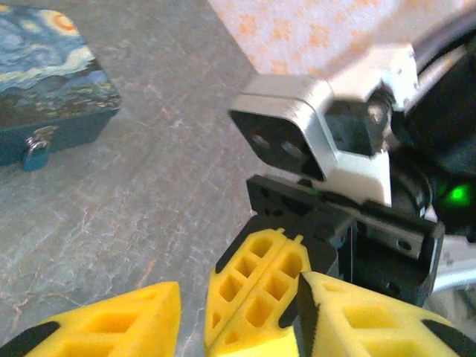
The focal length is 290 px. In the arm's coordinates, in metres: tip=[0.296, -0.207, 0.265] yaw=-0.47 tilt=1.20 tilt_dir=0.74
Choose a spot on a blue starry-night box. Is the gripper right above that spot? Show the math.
Blue starry-night box: at (58, 98)
Spot straight below the gripper: (46, 347)
Gap right in the picture ≈ -0.074 m, after correcting for the viewing angle (in raw pixels, the point is right of the landing spot)
Gap up in the picture ≈ 0.195 m
Picture right, in the arm's axes = (cos(yaw), sin(yaw)) = (cos(-0.47), sin(-0.47)) = (0.892, -0.453)
Picture up, in the arm's axes = (-sin(yaw), cos(yaw)) = (0.453, 0.892)
Move = gap right · picture right + gap up · picture up = -0.074 · (0.892, -0.453) + 0.195 · (0.453, 0.892) = (0.022, 0.207) m
Target = tip + move = (0.296, -0.207) + (0.022, 0.207) = (0.318, 0.000) m
Distance to move = √(0.022² + 0.207²) = 0.208 m
Lined up (within 0.02 m)? 0.208 ≥ 0.02, so no
